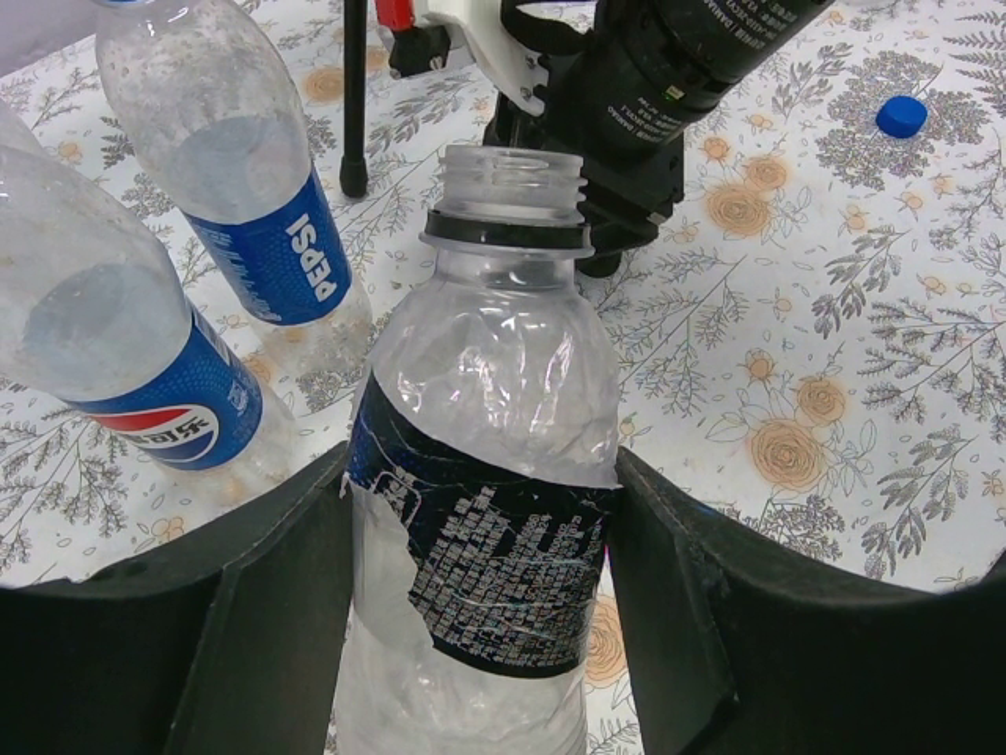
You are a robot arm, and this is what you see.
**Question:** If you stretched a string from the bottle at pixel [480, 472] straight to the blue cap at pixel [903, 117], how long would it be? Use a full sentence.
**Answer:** distance from the bottle at pixel [480, 472] to the blue cap at pixel [903, 117] is roughly 48.8 centimetres

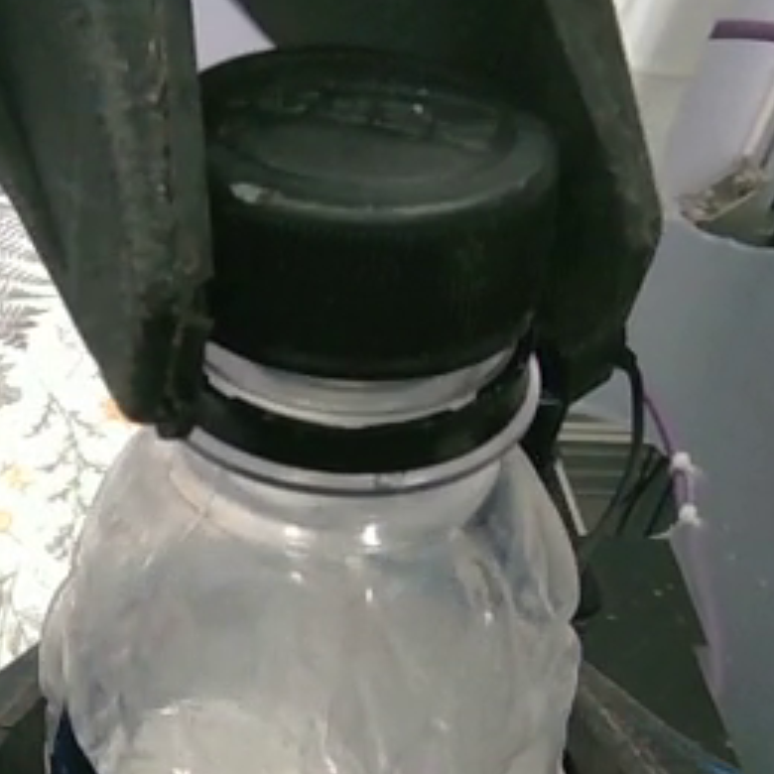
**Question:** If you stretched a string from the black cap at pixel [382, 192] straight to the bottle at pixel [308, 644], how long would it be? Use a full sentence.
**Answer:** distance from the black cap at pixel [382, 192] to the bottle at pixel [308, 644] is roughly 3.7 centimetres

